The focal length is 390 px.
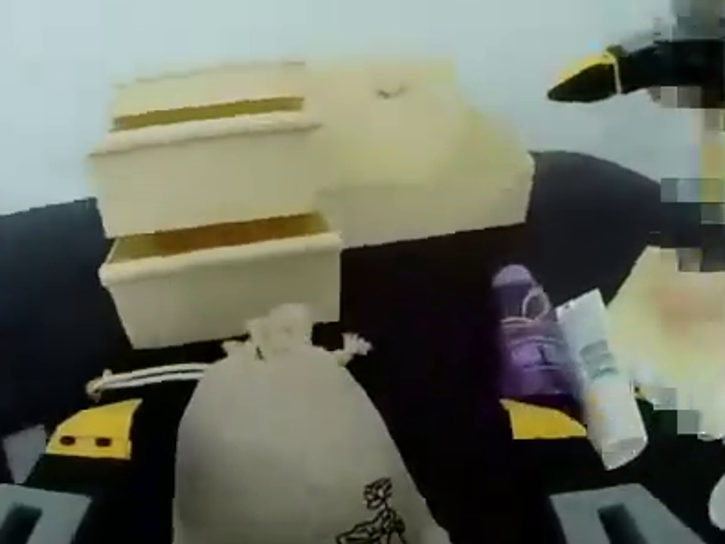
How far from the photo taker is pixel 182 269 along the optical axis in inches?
7.04

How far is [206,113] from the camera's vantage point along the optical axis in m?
0.22

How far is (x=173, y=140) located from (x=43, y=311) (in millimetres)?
175

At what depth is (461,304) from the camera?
0.24 m

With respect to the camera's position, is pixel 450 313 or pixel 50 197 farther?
pixel 50 197

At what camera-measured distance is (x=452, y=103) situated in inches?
16.37

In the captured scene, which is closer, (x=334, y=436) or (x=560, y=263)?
(x=334, y=436)

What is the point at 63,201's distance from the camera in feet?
1.34

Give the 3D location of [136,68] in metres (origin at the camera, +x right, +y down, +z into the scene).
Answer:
(-0.271, -0.244, 0.368)

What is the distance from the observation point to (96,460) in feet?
0.22

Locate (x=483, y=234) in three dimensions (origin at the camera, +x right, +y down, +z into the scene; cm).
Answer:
(10.9, -3.2, 33.5)

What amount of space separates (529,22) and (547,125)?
0.18 metres

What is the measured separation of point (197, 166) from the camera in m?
0.18

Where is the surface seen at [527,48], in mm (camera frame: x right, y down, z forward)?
(280, -348, 515)

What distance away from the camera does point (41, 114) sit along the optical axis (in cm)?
34.5

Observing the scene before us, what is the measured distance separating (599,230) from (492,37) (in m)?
0.34

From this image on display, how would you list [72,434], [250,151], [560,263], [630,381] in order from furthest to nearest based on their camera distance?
[560,263], [250,151], [630,381], [72,434]

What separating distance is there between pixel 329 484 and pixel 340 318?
14.0 centimetres

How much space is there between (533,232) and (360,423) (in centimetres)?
28.7

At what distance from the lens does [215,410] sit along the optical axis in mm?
110

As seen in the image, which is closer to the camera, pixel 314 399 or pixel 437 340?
pixel 314 399

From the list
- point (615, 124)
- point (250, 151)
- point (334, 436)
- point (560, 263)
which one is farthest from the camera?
point (615, 124)

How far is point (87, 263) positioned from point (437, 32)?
1.685 ft
